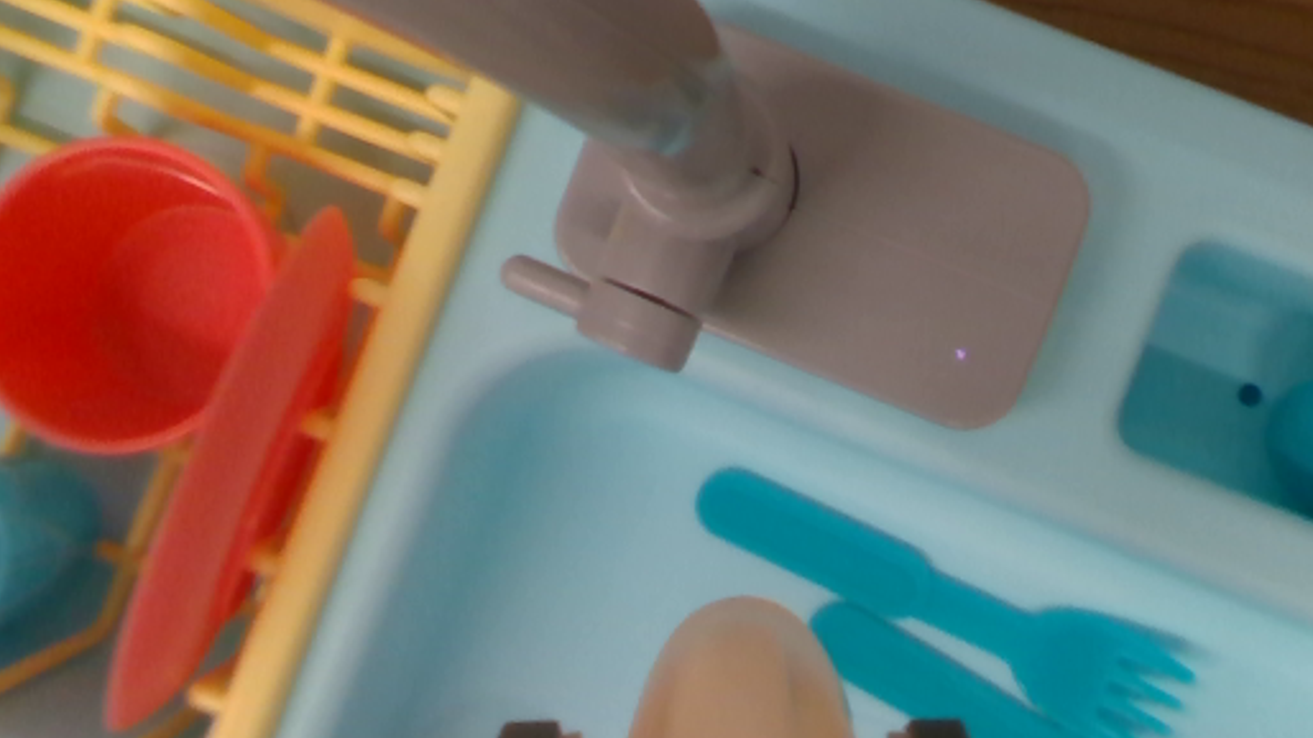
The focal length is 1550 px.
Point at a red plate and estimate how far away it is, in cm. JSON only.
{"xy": [233, 473], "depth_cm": 25.1}
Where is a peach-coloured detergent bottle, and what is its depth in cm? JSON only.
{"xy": [747, 703], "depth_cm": 15.0}
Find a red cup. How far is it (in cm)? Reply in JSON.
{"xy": [103, 297], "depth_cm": 33.0}
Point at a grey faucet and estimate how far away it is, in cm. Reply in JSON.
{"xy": [655, 218], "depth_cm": 22.1}
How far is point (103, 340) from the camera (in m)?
0.329
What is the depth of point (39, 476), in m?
0.315
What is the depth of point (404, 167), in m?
0.320
